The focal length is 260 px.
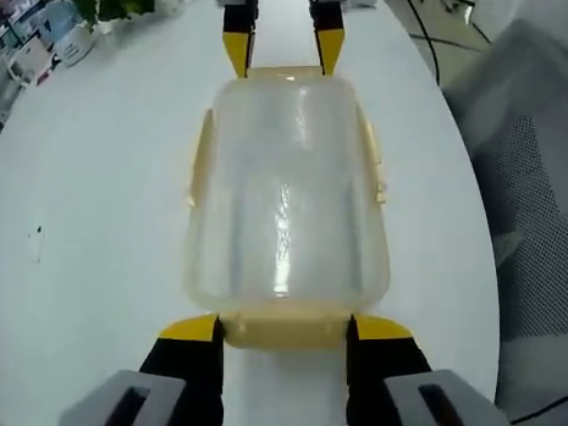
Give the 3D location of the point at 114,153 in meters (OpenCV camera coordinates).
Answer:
(-0.233, -0.077, 0.292)

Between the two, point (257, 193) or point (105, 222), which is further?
point (105, 222)

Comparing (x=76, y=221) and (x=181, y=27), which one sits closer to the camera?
(x=76, y=221)

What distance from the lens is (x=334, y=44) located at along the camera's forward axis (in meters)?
0.17

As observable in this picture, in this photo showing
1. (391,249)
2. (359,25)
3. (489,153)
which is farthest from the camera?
(359,25)

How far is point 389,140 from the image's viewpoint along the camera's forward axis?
259 mm

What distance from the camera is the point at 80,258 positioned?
242mm

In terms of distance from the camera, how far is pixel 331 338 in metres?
0.11

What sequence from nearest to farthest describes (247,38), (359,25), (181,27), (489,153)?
1. (247,38)
2. (489,153)
3. (359,25)
4. (181,27)

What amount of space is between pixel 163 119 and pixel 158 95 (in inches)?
2.29

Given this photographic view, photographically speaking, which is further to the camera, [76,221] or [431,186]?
[76,221]

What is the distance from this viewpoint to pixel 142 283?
0.741 ft

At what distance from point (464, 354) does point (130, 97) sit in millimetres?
549

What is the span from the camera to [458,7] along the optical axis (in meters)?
1.74

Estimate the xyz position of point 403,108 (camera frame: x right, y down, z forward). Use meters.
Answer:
(0.146, -0.127, 0.274)

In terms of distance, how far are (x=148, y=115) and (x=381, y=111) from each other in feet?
1.02

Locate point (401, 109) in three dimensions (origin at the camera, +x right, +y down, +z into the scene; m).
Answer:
(0.142, -0.125, 0.274)

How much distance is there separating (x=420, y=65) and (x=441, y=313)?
1.122ft

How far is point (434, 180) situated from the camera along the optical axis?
23.7 centimetres

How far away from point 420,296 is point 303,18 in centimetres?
46.5

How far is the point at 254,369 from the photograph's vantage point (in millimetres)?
191

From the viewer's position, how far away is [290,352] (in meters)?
0.19

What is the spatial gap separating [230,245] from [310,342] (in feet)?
0.31
